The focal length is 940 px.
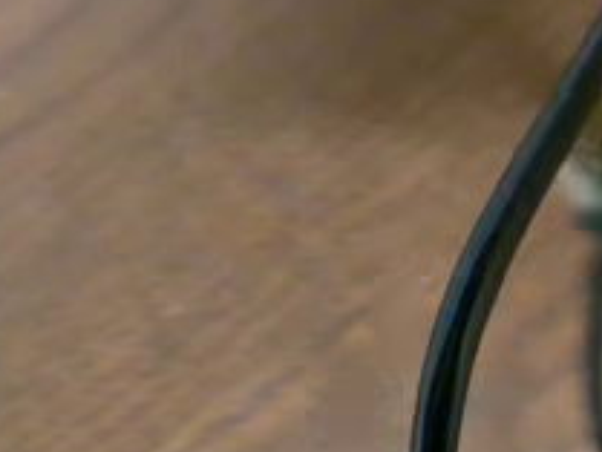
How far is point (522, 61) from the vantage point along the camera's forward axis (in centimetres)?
19.1

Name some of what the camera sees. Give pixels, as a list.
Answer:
- looping black cable [551,156]

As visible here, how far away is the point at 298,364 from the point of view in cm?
19.8

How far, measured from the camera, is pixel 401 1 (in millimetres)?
199

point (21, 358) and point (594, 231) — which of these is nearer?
point (594, 231)

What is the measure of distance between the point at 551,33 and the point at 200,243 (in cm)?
8.7

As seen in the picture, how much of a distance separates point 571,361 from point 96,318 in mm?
102

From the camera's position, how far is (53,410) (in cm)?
21.1

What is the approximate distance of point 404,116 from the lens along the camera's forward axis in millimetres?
197

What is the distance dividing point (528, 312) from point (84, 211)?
99 millimetres

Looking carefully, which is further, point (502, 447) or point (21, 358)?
point (21, 358)

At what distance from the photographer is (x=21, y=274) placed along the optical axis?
0.216 metres

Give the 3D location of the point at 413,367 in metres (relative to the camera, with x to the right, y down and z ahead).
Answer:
(0.024, 0.029, 0.192)

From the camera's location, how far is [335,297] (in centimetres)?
19.7

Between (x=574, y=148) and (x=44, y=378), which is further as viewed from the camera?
(x=44, y=378)

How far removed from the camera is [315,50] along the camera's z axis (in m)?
0.203

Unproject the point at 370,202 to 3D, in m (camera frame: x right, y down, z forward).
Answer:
(0.015, -0.005, 0.197)

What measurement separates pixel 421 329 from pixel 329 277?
2.2cm
